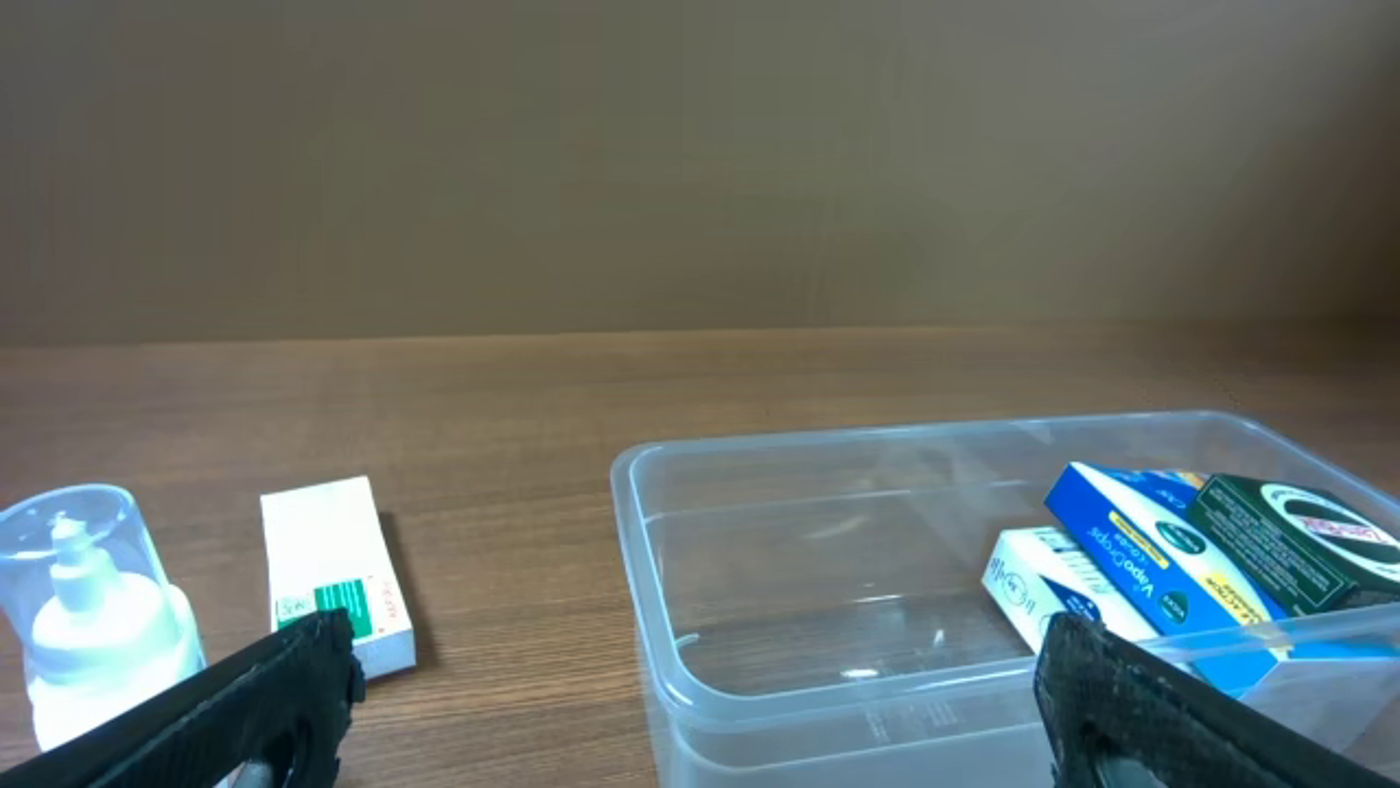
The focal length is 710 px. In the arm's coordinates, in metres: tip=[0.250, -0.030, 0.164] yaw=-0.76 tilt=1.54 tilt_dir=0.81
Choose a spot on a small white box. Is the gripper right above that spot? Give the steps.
Small white box: pixel (329, 554)
Where the gripper would land: below the picture
Error right in the picture ≈ -0.158 m
Error up in the picture ≈ 0.179 m
Picture right, in the arm's axes = (cos(yaw), sin(yaw)) = (cos(-0.76), sin(-0.76)) = (0.725, -0.689)
Picture up, in the arm's axes = (-sin(yaw), cos(yaw)) = (0.689, 0.725)
Move = error right × picture right + error up × picture up = -0.158 × (0.725, -0.689) + 0.179 × (0.689, 0.725) = (0.009, 0.239) m
Goal = tip + move = (0.250, -0.030) + (0.009, 0.239) = (0.259, 0.209) m
Distance to move = √(0.009² + 0.239²) = 0.239 m
Lined up (within 0.02 m)? 0.239 ≥ 0.02, so no
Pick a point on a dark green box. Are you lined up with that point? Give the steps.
Dark green box: pixel (1320, 557)
Where the gripper would land: below the picture
Error right in the picture ≈ 0.234 m
Error up in the picture ≈ 0.134 m
Picture right, in the arm's axes = (cos(yaw), sin(yaw)) = (cos(-0.76), sin(-0.76)) = (0.725, -0.689)
Picture up, in the arm's axes = (-sin(yaw), cos(yaw)) = (0.689, 0.725)
Move = error right × picture right + error up × picture up = 0.234 × (0.725, -0.689) + 0.134 × (0.689, 0.725) = (0.262, -0.064) m
Goal = tip + move = (0.250, -0.030) + (0.262, -0.064) = (0.512, -0.094) m
Distance to move = √(0.262² + (-0.064)²) = 0.270 m
Lined up (within 0.02 m)? 0.270 ≥ 0.02, so no
